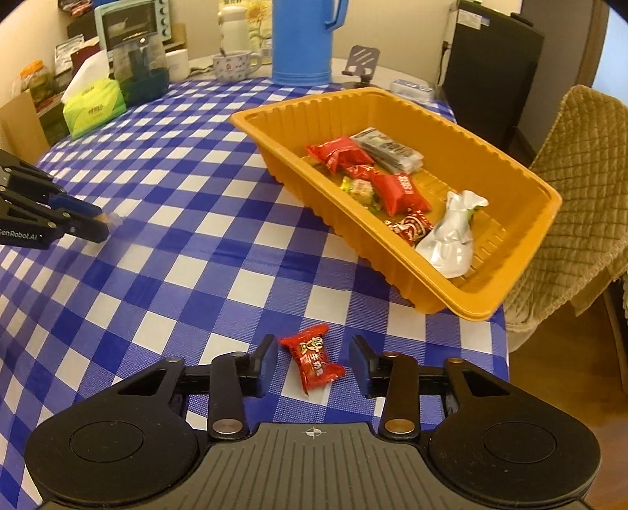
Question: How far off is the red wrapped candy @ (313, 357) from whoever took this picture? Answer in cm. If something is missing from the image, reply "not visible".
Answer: 16.1

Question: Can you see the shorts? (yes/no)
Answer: no

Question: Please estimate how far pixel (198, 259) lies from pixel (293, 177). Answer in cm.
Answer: 10.6

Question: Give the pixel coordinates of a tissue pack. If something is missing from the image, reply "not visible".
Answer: (92, 106)

